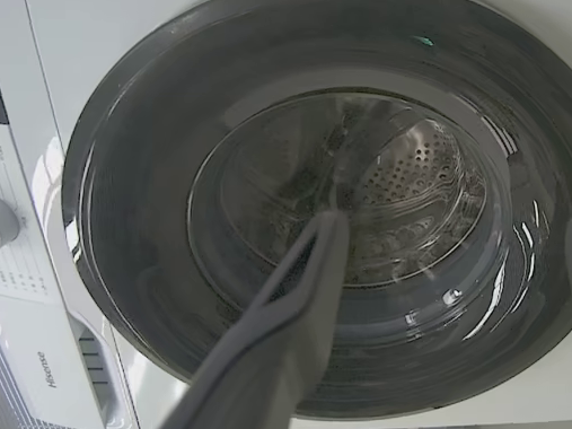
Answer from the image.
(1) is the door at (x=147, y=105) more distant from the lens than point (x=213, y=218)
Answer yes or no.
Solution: no
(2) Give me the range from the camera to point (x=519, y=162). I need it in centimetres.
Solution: 43.4cm
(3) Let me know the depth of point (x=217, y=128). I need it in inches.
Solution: 17.9in
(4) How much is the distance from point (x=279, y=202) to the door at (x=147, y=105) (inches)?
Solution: 7.1in
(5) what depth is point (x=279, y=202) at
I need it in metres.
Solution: 0.562m
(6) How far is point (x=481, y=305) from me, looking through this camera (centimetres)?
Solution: 54.8cm
